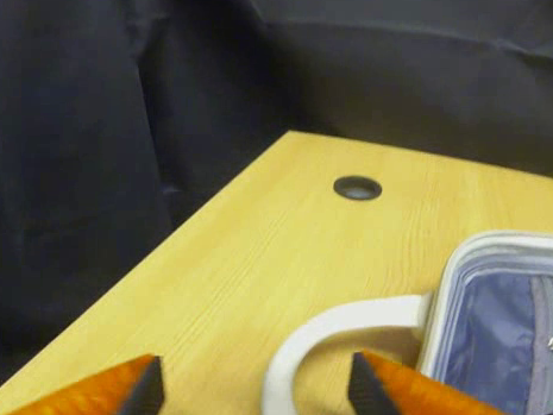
(1) How much is the distance from the spot at (x=448, y=377) to the tabletop at (x=221, y=272) (inches)?
Solution: 6.4
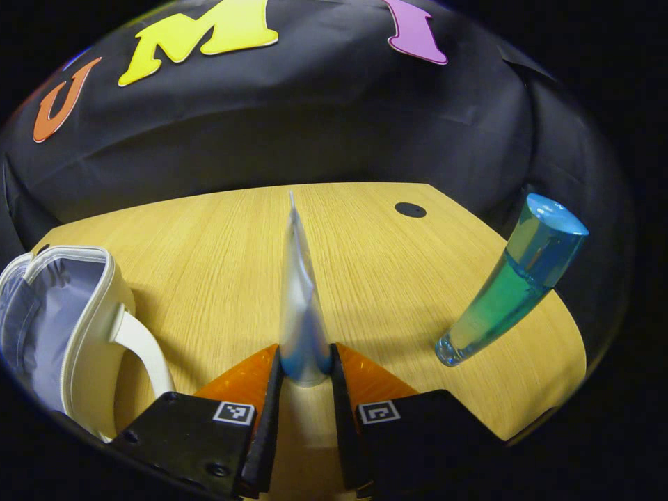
(2) How much is the distance from the spot at (x=340, y=117) to the worktop at (x=382, y=278) (inches)?
Solution: 12.2
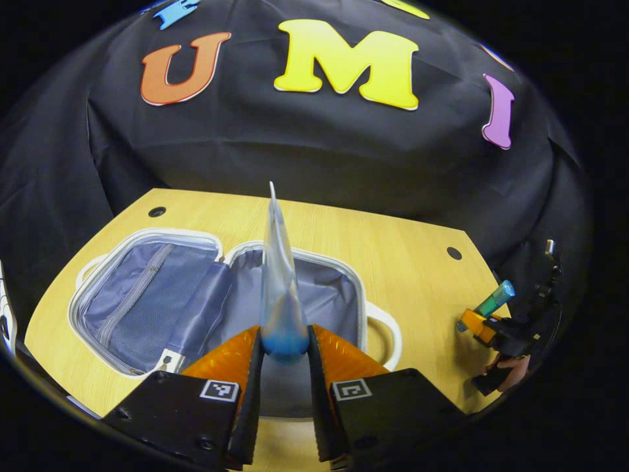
(3) How much is the distance from the wooden table at (x=395, y=255) to the open white suitcase at (x=146, y=236) (inches)?
Solution: 20.2
